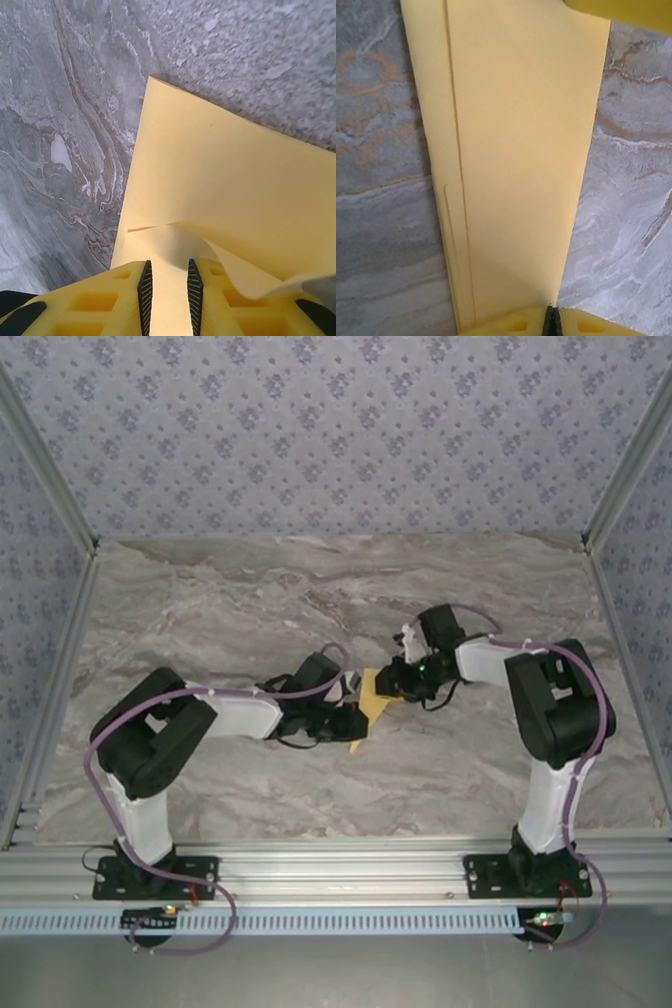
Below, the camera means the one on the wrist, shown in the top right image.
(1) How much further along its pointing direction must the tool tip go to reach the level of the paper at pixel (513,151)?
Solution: 0.9 cm
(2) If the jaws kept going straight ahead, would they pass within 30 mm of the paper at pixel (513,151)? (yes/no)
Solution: No
